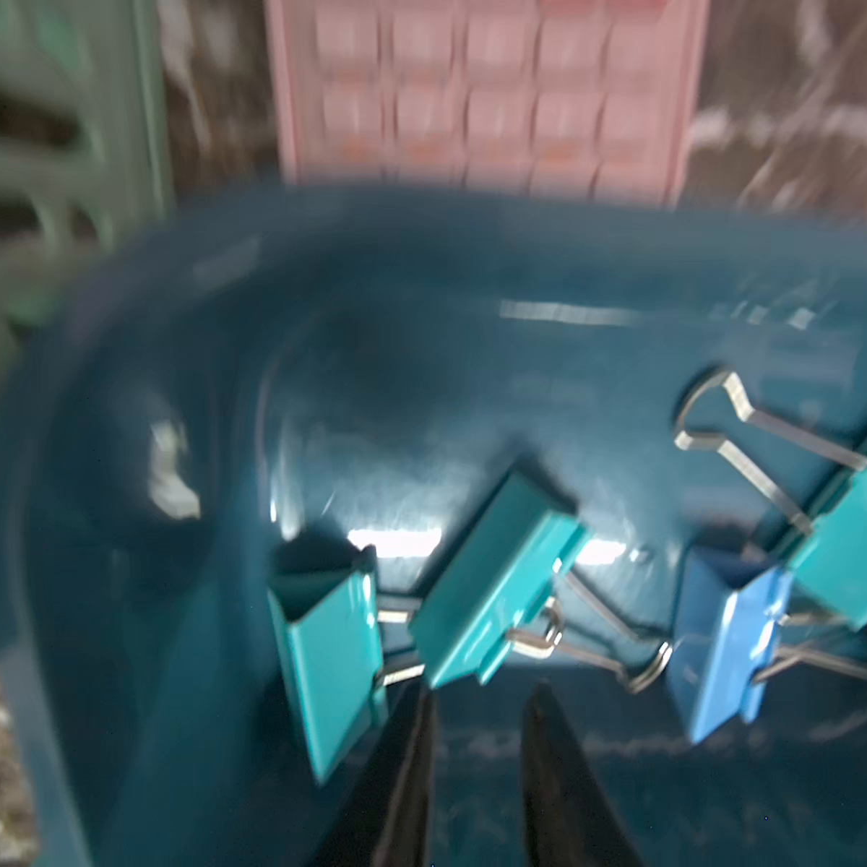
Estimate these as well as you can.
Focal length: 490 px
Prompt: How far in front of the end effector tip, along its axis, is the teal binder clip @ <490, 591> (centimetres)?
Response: 3.3cm ahead.

